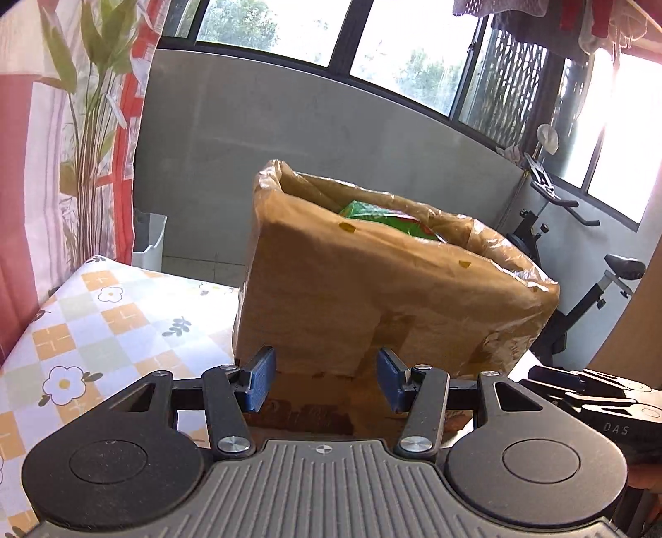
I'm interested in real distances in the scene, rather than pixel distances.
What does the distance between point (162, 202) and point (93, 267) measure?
981 millimetres

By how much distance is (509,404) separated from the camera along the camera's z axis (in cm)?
7.7

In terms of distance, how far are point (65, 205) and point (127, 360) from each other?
11.42 inches

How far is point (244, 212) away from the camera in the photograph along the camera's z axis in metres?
1.404

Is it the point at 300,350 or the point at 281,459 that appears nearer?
the point at 281,459

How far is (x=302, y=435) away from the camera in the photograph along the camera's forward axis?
294mm

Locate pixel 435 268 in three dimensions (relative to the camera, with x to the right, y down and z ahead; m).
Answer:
(0.078, -0.009, 0.207)

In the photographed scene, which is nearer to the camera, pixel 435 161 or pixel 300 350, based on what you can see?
pixel 300 350

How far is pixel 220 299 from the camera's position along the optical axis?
1.499 ft

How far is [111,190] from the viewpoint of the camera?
50.3 cm

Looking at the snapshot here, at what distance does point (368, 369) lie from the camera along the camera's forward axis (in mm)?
252

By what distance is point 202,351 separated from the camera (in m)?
0.353

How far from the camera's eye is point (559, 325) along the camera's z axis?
117.0 cm

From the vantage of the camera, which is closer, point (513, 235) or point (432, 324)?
point (432, 324)

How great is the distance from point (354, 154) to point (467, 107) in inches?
34.75

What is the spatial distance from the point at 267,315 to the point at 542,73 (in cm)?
262.7

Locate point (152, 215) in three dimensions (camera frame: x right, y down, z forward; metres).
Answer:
(-0.603, -0.229, 0.953)
